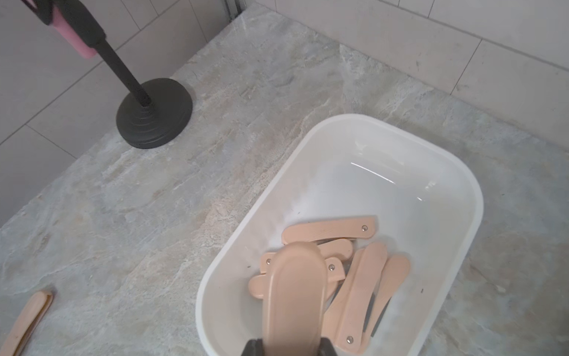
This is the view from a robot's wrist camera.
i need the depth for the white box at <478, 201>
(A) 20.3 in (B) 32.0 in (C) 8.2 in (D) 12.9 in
C

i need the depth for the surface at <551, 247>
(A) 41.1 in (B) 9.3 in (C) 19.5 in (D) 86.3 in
B

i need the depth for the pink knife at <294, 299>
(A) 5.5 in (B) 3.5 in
B

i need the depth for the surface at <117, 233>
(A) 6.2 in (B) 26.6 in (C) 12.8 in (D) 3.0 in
C

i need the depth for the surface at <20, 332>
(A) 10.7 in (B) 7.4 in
A

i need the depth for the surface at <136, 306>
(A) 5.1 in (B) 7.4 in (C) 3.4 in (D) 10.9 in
D

